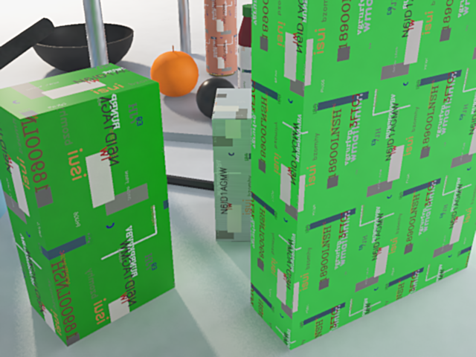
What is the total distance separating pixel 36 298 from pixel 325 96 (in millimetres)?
270

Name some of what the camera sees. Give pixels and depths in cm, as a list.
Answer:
- bowl [78, 38]: 106.2 cm

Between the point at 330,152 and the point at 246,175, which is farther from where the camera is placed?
the point at 246,175

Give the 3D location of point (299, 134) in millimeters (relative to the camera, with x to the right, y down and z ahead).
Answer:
(36, -25, 318)

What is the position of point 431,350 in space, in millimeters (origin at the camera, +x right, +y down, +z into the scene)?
(140, 124, 396)

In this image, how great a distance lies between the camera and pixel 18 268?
0.48m

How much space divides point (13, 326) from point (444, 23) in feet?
1.23

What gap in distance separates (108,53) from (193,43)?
26.3 cm

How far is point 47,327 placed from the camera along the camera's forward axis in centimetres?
42.0

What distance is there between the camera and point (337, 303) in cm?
40.3

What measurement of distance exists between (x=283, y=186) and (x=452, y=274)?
214 mm

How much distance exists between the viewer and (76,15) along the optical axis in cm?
140.3

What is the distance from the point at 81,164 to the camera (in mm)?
355

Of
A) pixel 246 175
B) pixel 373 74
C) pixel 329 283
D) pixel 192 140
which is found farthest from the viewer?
pixel 192 140

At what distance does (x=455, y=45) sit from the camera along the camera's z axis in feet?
1.16

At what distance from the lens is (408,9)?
318mm

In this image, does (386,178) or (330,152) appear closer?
(330,152)

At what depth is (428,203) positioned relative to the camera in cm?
40.9
